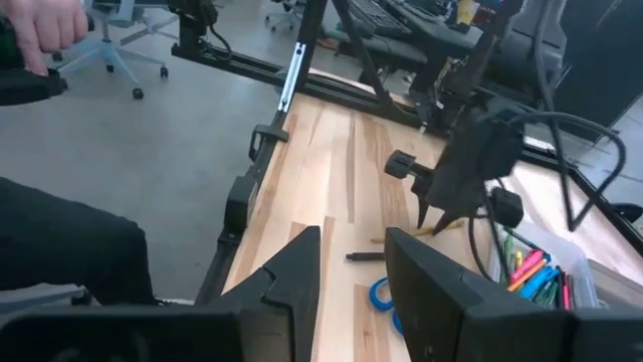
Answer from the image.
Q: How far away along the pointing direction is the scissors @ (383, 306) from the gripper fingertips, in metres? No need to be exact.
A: 0.20 m
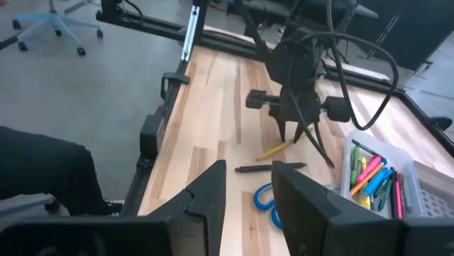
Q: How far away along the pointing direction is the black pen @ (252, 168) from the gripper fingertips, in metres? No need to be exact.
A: 0.25 m
